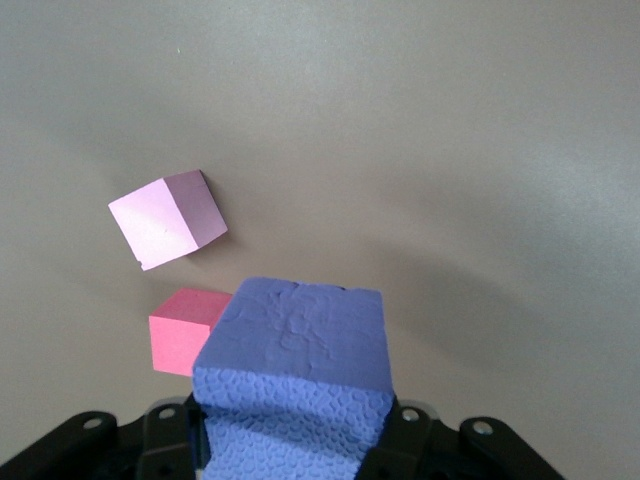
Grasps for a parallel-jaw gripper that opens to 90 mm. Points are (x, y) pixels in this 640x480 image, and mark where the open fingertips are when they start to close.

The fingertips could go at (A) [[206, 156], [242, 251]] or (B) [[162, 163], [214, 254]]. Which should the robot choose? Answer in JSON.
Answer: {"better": "B", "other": "misses"}

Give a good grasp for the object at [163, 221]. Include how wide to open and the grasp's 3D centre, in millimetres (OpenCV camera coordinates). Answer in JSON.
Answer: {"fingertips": [[152, 170], [192, 261]], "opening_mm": 87, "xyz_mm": [-134, -24, 346]}

